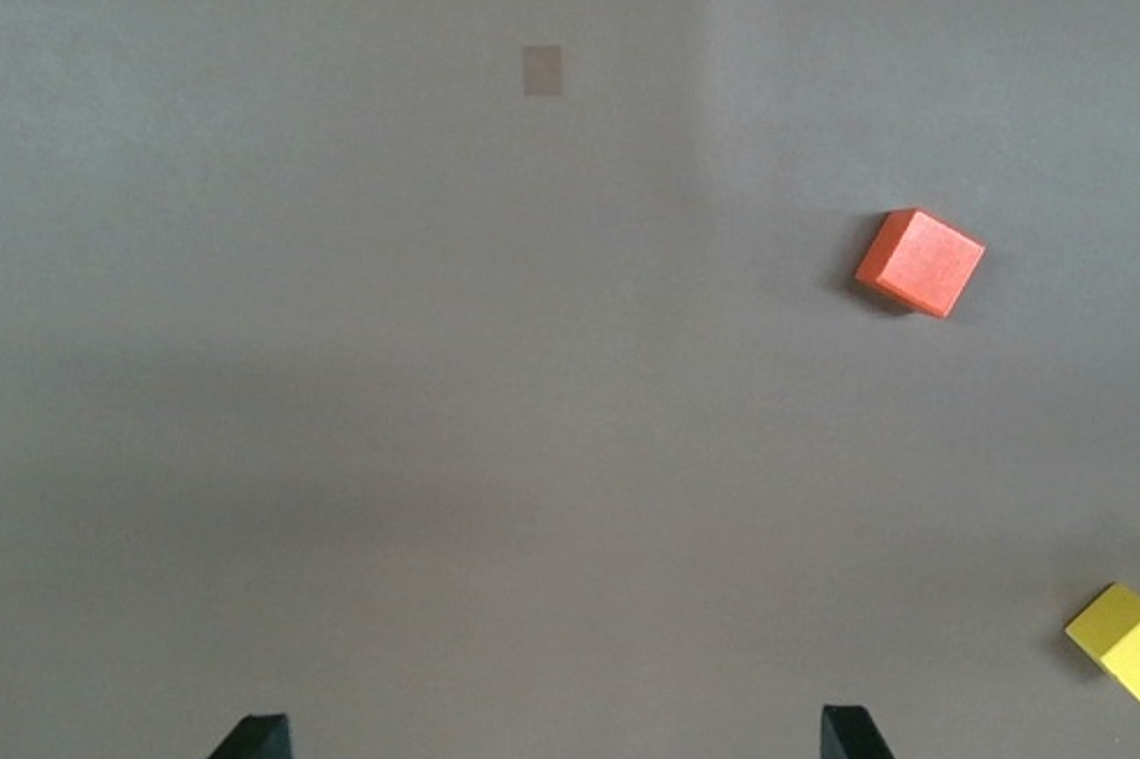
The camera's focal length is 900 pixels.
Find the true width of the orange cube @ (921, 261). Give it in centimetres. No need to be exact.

6 cm wide.

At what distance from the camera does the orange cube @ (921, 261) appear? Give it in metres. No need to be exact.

Somewhere near 0.52 m.

